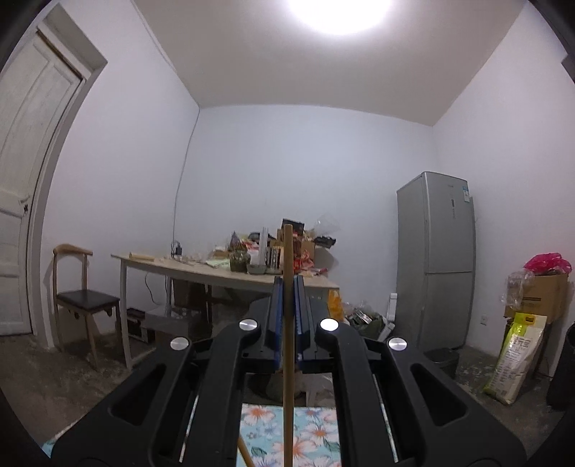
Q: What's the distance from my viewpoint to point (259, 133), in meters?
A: approx. 2.504 meters
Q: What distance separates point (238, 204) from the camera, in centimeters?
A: approx. 235.5 centimeters
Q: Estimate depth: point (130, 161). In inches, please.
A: approx. 60.6 inches
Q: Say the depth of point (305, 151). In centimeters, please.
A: approx. 242.0 centimeters
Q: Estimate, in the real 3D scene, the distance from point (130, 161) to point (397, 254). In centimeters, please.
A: approx. 279.1 centimeters
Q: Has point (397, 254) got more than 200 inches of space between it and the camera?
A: no
